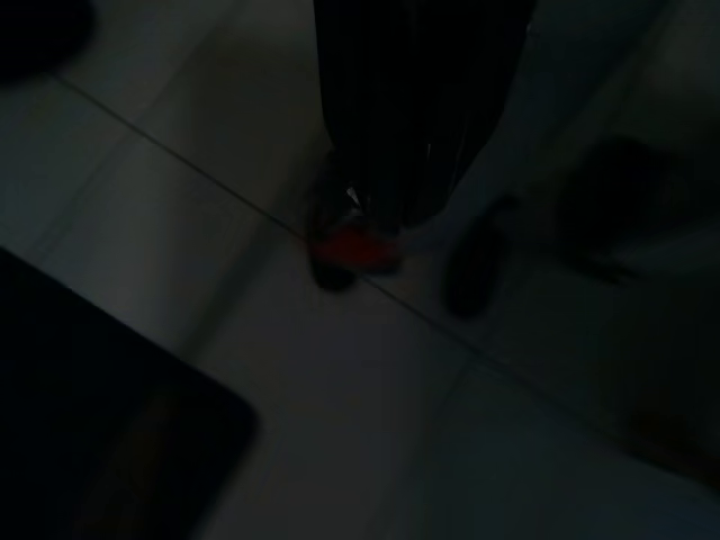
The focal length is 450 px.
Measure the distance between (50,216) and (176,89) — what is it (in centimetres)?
26.1

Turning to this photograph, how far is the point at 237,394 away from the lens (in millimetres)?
619

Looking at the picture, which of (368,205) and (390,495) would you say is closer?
(368,205)

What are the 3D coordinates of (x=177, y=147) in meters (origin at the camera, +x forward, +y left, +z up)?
(0.665, 0.269, 0.195)

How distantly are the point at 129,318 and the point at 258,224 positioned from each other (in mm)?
222

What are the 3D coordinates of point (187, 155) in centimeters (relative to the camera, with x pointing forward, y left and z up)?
(66.3, 25.3, 18.2)

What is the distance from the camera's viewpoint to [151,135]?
2.183ft

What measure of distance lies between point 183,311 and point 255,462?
23.3cm

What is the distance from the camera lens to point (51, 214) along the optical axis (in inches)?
24.76

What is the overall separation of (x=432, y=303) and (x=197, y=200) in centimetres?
37.4

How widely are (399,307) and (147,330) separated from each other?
0.356 meters

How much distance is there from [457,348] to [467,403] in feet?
0.259

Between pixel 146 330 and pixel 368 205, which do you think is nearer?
pixel 368 205

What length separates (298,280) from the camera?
647 mm

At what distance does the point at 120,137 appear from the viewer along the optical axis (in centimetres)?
66.1

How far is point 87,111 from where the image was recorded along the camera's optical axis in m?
0.666

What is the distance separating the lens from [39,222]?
2.053 feet

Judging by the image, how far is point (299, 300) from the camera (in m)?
0.639

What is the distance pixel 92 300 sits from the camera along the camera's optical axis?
0.619 metres

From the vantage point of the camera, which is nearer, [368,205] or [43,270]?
[368,205]

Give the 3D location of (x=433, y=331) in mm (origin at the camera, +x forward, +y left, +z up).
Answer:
(646, -110, -77)
